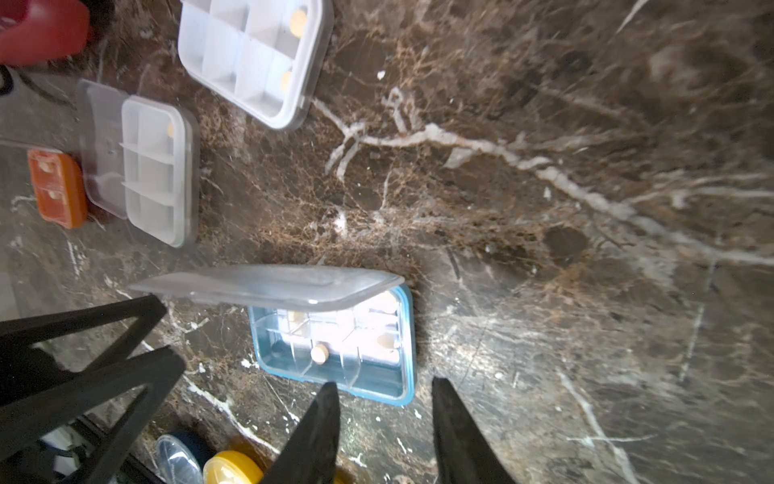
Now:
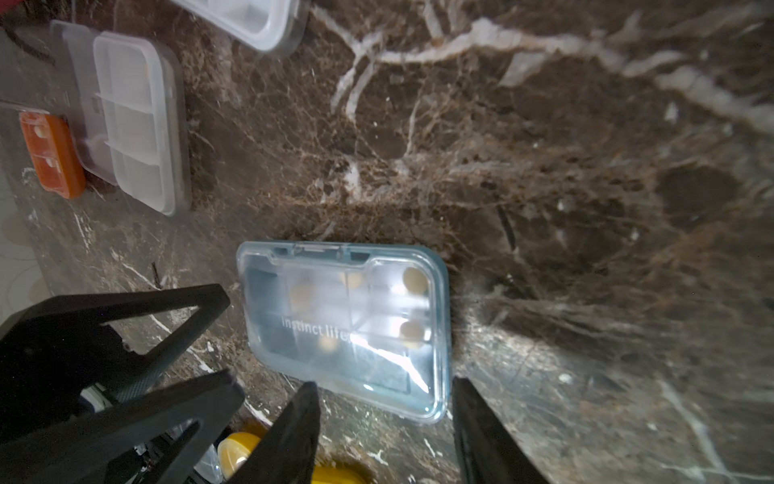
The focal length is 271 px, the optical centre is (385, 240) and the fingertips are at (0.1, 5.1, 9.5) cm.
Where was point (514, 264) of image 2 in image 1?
[460, 289]
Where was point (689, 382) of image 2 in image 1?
[577, 372]
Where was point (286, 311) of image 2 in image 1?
[285, 328]
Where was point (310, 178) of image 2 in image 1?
[306, 221]
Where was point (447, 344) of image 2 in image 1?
[413, 353]
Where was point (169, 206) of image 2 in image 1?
[178, 239]
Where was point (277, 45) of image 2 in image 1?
[286, 126]
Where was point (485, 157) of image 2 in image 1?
[437, 213]
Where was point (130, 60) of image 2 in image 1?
[157, 121]
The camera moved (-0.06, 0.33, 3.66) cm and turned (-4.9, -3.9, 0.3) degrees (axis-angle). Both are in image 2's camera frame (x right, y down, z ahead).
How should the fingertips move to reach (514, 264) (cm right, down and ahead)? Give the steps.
Match in image 1: (460, 289)
Lens distortion: small
With the camera's turn undone = (460, 289) rotated by (4.9, 3.9, -0.3) degrees = (479, 266)
Parallax in x = 479 − 514 = -35 px
Pixels from centre = 479 − 385 = 94 px
Depth = (focal length × move right − pixels from centre × move ahead) ÷ parallax = (271 × (-0.06) − 94 × 3.66) ÷ (-35) = (-16.26 − 344.04) ÷ (-35) = -360.3 ÷ (-35) = 10.3 cm
Right of the camera = (x − centre x) × depth ÷ focal length = (514 − 385) × 10.3 ÷ 271 = 4.9 cm
Down from the camera = (y − centre y) × depth ÷ focal length = (264 − 240) × 10.3 ÷ 271 = 0.9 cm
From the fingertips = (right, down, depth) − fingertips = (4.9, 0.9, 10.3) − (0.1, 5.1, 9.5) = (4.8, -4.2, 0.8) cm
Between the fingers? no
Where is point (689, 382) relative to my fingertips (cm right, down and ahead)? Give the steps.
Match in image 1: (577, 372)
Lens distortion: small
With the camera's turn undone = (577, 372) rotated by (4.9, 3.9, -0.3) degrees = (599, 349)
Parallax in x = 599 − 689 = -90 px
Pixels from centre = 599 − 385 = 214 px
Depth = (focal length × move right − pixels from centre × move ahead) ÷ parallax = (271 × (-0.06) − 214 × 3.66) ÷ (-90) = (-16.26 − 783.24) ÷ (-90) = -799.5 ÷ (-90) = 8.9 cm
Right of the camera ≈ 10.0 cm
Down from the camera ≈ 4.4 cm
From the fingertips = (right, down, depth) − fingertips = (10.0, 4.4, 8.9) − (0.1, 5.1, 9.5) = (9.9, -0.7, -0.6) cm
Between the fingers? no
